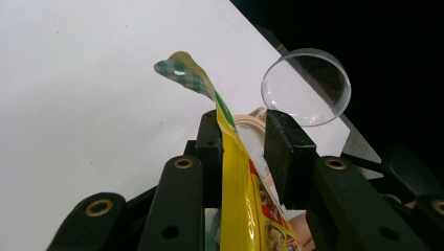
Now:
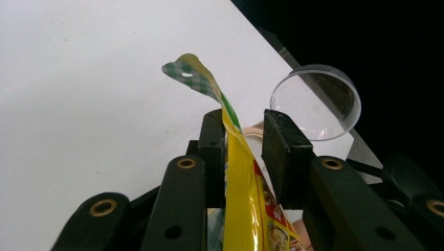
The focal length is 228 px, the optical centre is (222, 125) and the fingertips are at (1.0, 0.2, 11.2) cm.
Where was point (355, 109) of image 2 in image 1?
[345, 93]
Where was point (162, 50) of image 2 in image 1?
[154, 43]
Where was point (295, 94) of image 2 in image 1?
[286, 80]
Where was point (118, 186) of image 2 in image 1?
[112, 176]
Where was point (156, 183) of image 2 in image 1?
[150, 173]
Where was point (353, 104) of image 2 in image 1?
[343, 88]
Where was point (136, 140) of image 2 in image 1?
[130, 131]
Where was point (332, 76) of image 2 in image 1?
[321, 59]
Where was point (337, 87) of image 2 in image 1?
[327, 71]
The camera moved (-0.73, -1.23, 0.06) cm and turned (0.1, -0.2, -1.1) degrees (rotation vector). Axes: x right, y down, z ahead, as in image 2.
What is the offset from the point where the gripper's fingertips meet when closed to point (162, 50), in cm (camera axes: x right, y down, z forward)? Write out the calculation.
In image 1: (154, 43)
Lens distortion: small
With the camera's turn undone = (154, 43) rotated by (-0.1, 0.2, 1.1) degrees = (156, 42)
Shift in y = 42 − 50 = -8 px, too small to triangulate
Depth by eye ≈ 33.3 cm
Right of the camera = (x − centre x) × depth / focal length = (162 − 222) × 33.3 / 228 = -8.8 cm
Down from the camera = (y − centre y) × depth / focal length = (50 − 125) × 33.3 / 228 = -11.0 cm
Offset = (right, down, depth) − fingertips = (-8.8, -11.0, 33.3) − (1.0, 0.2, 11.2) = (-9.8, -11.2, 22.1) cm
Between the fingers? no
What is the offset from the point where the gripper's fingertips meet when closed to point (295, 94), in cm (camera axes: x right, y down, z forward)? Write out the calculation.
In image 1: (286, 80)
Lens distortion: small
With the camera's turn undone = (286, 80) rotated by (-0.1, 0.2, 1.1) degrees = (288, 82)
Shift in y = 82 − 94 = -12 px
Pixels from centre = 82 − 125 = -43 px
Depth = (focal length × move down − pixels from centre × move ahead) / shift = (228 × (-1.23) − (-43) × 0.06) / (-12) = (-280.44 − (-2.58)) / (-12) = -277.86 / (-12) = 23.2 cm
Right of the camera = (x − centre x) × depth / focal length = (295 − 222) × 23.2 / 228 = 7.4 cm
Down from the camera = (y − centre y) × depth / focal length = (94 − 125) × 23.2 / 228 = -3.2 cm
Offset = (right, down, depth) − fingertips = (7.4, -3.2, 23.2) − (1.0, 0.2, 11.2) = (6.4, -3.4, 12.0) cm
Between the fingers? no
